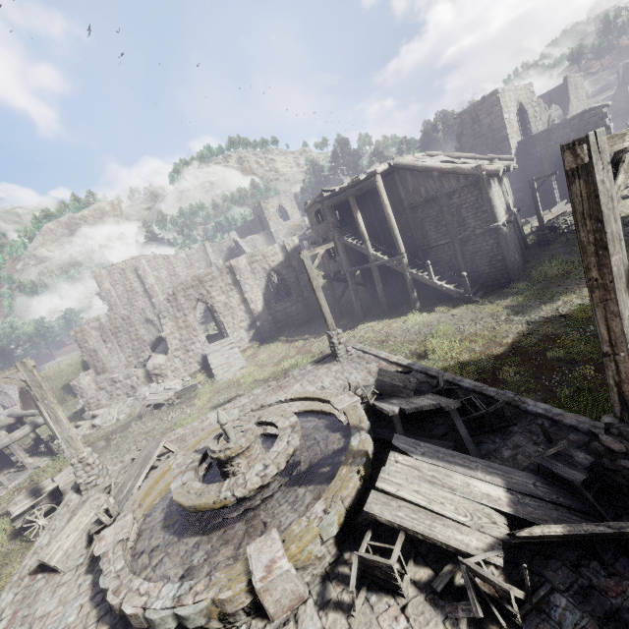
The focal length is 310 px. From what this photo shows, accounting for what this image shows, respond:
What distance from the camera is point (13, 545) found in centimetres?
1195

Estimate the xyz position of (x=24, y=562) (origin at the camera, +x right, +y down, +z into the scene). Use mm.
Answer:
(-7359, 6288, 7969)

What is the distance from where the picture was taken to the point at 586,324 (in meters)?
11.9

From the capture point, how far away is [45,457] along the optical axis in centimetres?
2014

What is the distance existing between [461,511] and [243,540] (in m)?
3.69

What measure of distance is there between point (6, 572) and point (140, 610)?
10.1 metres

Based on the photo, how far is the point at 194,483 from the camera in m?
6.66

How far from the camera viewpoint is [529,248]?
71.3ft

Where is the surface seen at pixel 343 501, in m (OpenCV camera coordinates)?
(0.48, 3.12, 5.25)

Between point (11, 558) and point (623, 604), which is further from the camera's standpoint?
point (11, 558)

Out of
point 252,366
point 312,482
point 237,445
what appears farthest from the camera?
point 252,366

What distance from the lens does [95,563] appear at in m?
7.12

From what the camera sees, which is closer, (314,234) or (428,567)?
(428,567)

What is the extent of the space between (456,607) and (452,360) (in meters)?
9.99

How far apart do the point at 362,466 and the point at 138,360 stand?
34.3 m

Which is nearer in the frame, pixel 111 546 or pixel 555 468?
pixel 555 468

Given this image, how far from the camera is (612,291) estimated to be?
3.62m

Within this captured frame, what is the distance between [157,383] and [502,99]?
3681 centimetres

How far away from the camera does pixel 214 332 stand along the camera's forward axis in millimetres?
33688

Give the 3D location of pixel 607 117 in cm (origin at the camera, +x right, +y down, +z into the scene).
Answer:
(2090, -1404, 2241)

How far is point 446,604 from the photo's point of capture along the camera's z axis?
3.92 m

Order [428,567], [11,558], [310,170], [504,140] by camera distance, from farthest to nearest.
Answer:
1. [310,170]
2. [504,140]
3. [11,558]
4. [428,567]

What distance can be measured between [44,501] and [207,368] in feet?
46.0
